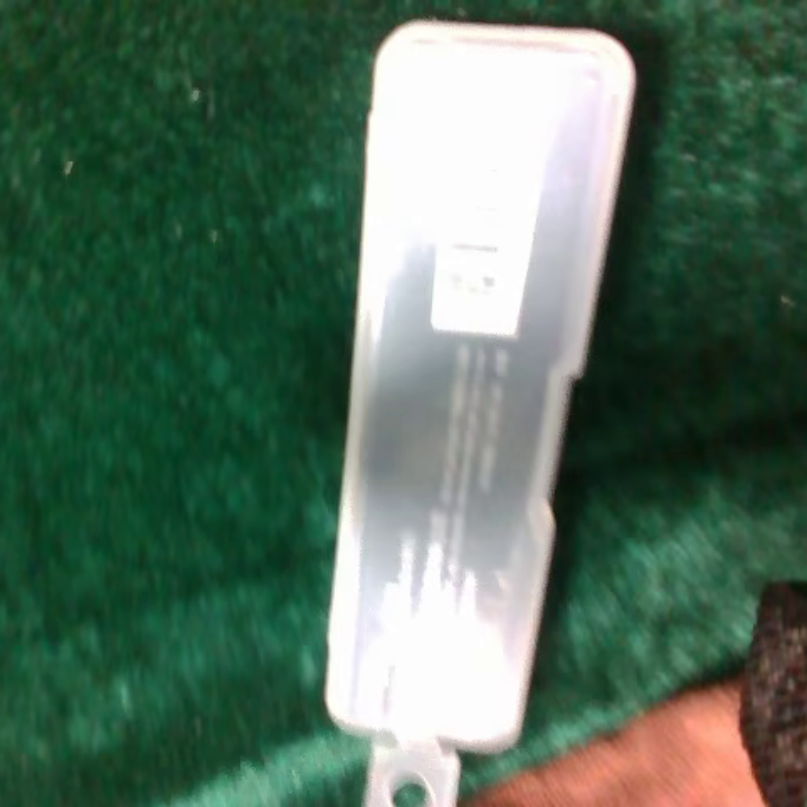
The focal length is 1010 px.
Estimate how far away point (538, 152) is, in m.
0.144
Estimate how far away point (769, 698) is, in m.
0.115
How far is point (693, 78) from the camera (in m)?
0.153
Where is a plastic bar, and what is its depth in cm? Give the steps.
Location: (481, 370)
Edges: (349, 403), (564, 428)
Size in pixels = sqrt((564 - 349)^2 + (428 - 403)^2) = 216 px
True size ≈ 3.5 cm
Depth = focal length * true size / size in pixels = 1010 * 3.5 / 216 = 16.4 cm
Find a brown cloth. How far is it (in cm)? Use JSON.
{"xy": [616, 767], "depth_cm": 19.2}
